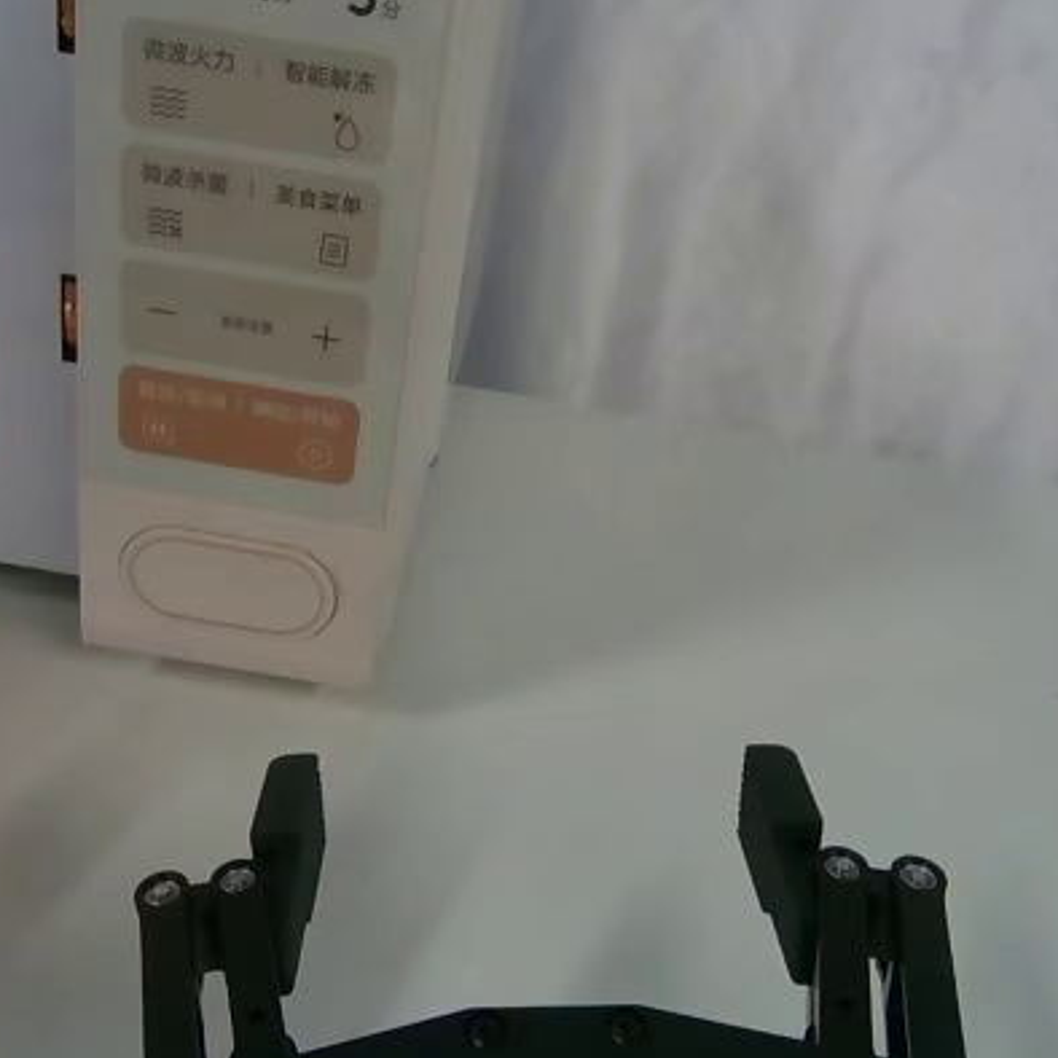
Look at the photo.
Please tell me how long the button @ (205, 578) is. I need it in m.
That's around 0.057 meters.
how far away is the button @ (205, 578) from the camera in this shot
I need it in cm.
Close to 27.5 centimeters.
